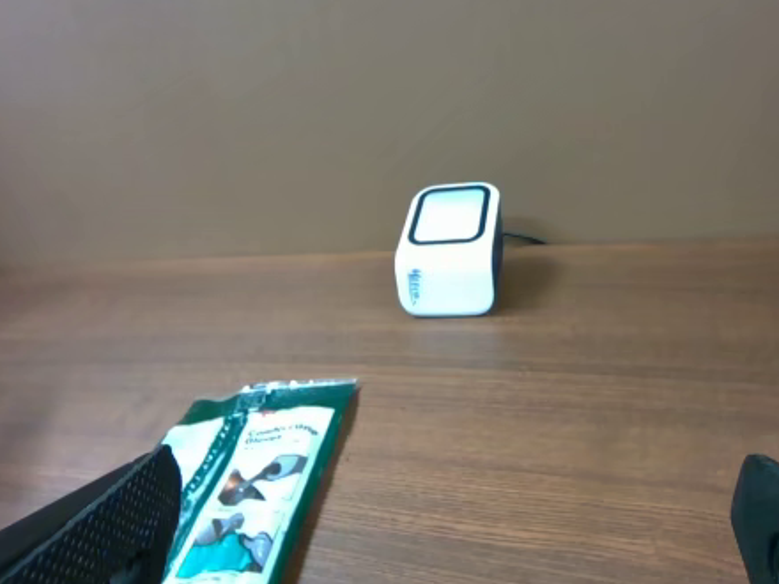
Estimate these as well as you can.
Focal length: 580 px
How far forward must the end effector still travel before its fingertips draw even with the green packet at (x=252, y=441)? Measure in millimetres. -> 222 mm more.
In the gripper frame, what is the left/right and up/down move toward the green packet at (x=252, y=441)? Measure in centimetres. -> Go 13.6 cm left and 18.7 cm down.
